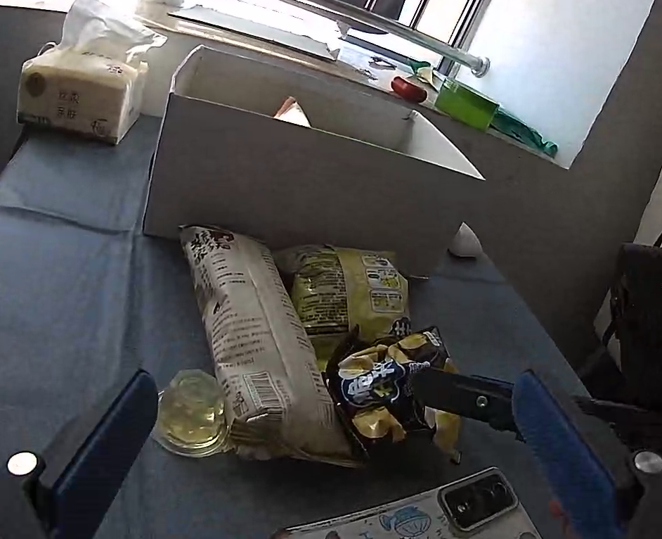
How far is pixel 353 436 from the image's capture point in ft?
0.73

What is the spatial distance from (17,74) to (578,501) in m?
0.64

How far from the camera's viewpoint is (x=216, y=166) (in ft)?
0.99

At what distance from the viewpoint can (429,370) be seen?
0.21m

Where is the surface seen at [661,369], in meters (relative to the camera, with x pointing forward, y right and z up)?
(0.151, 0.150, -0.048)

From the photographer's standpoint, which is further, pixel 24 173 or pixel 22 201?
pixel 24 173

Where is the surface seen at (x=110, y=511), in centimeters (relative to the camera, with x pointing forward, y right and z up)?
(15.9, -10.2, -11.4)

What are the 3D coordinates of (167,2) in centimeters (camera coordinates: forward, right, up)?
(62.3, -29.5, 46.9)

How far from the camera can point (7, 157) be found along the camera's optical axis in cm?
46.5

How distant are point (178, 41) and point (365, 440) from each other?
0.49 m

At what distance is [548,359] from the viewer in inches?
15.78

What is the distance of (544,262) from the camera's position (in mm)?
904

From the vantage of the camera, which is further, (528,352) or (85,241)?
(528,352)

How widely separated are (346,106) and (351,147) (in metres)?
0.21

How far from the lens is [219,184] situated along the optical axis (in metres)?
0.31

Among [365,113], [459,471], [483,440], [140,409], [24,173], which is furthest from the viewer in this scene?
[365,113]

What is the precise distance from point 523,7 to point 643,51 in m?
0.38

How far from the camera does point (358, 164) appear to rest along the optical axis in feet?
1.08

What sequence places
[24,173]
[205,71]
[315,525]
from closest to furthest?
[315,525]
[24,173]
[205,71]

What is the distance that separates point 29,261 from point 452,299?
379mm

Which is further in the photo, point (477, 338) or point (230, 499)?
point (477, 338)

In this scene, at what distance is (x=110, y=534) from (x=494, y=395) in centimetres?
18.6

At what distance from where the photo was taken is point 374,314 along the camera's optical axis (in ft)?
0.97
